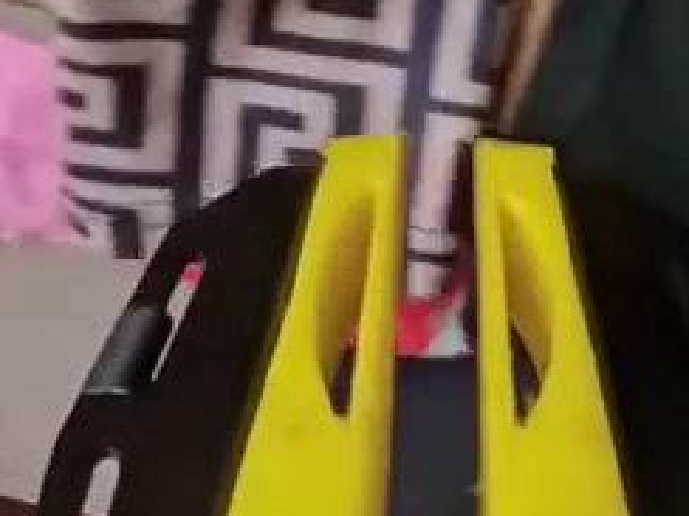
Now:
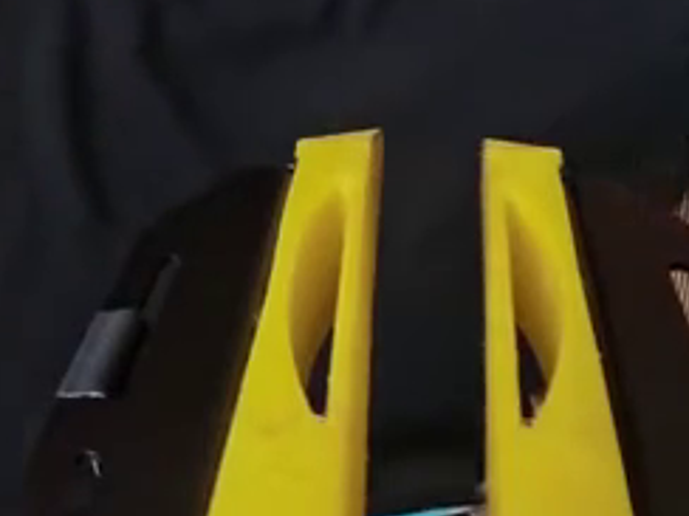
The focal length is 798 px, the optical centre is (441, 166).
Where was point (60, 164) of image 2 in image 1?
out of view
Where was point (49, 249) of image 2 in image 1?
out of view
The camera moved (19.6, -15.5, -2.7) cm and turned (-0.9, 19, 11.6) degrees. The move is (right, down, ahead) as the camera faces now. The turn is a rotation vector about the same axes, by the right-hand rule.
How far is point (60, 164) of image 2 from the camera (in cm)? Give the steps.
Same point in image 1: out of view, so can't triangulate
Depth ~ 27.6 cm
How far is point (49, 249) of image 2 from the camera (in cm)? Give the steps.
Same point in image 1: out of view, so can't triangulate
Depth ~ 27.8 cm
